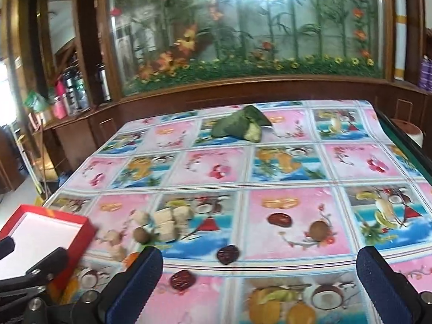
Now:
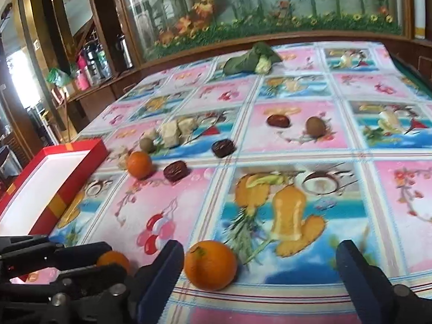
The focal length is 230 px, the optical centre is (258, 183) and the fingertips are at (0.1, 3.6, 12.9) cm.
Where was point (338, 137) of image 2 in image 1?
[339, 239]
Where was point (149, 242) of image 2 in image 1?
out of view
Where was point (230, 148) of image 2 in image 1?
[235, 255]
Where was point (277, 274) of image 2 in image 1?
out of view
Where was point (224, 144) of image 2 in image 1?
[229, 252]
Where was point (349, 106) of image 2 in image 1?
[345, 194]
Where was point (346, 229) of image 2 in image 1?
out of view
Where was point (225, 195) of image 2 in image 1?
[239, 312]
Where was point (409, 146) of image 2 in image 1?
[403, 243]
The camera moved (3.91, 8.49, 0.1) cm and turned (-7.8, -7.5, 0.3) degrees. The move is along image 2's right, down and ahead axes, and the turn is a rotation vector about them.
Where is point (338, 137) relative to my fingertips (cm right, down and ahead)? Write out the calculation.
Same point in image 1: (339, 239)
Lens distortion: too large to triangulate
Estimated depth ≈ 25.1 cm
Right of the camera ≈ 9.2 cm
Down from the camera ≈ -5.4 cm
Offset = (right, down, depth) − fingertips = (9.2, -5.4, 25.1) − (0.1, 3.6, 12.9) = (9.1, -9.0, 12.2) cm
Between the fingers? no
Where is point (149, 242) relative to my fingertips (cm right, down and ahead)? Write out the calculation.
Same point in image 1: out of view, so can't triangulate
Estimated depth ≈ 18.0 cm
Right of the camera ≈ -9.5 cm
Down from the camera ≈ 5.2 cm
Offset = (right, down, depth) − fingertips = (-9.5, 5.2, 18.0) − (0.1, 3.6, 12.9) = (-9.6, 1.6, 5.1) cm
Between the fingers? no
